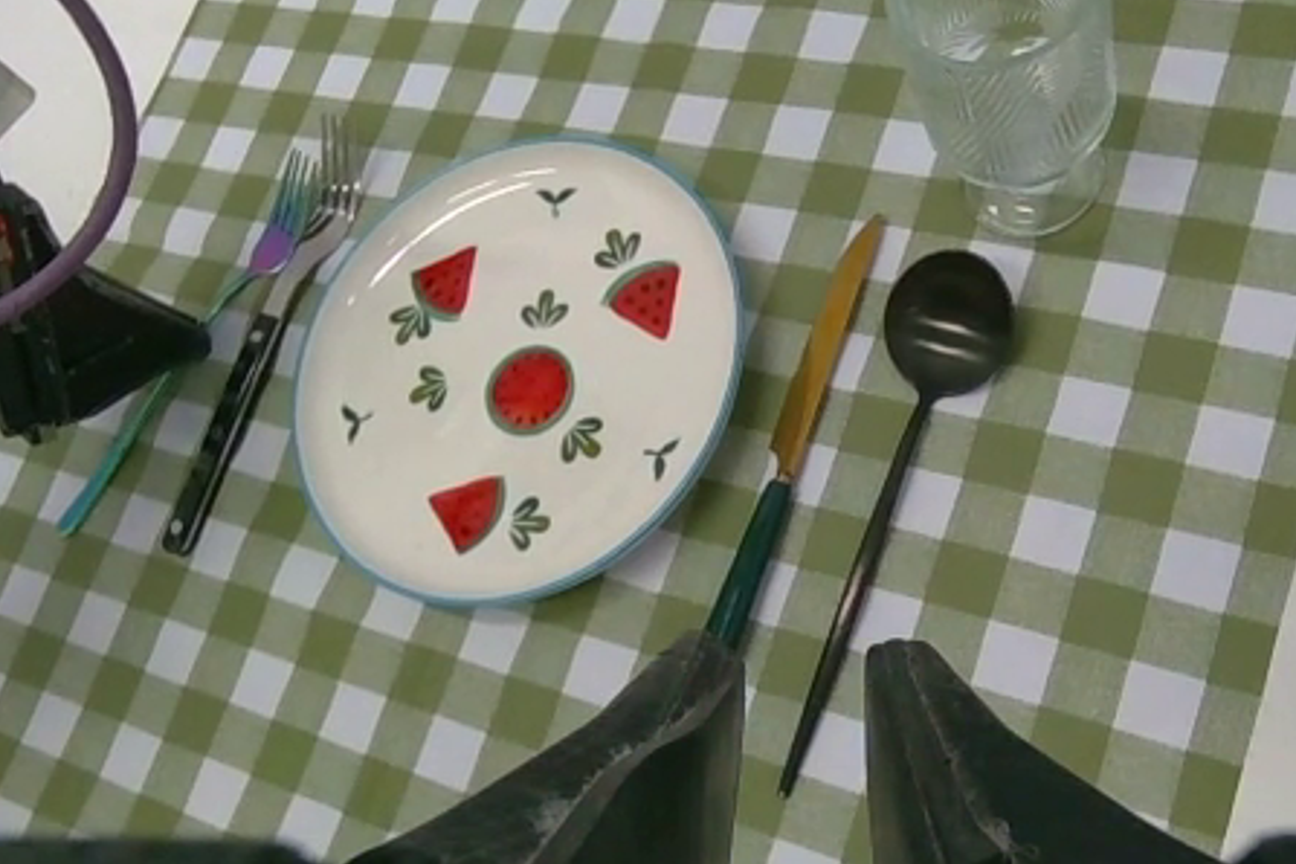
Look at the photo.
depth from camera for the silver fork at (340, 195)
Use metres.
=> Approximately 0.540 m
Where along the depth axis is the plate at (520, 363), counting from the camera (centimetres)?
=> Approximately 47.8 cm
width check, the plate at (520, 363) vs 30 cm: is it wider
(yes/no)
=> No
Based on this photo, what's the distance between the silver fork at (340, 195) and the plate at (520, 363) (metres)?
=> Approximately 0.149 m
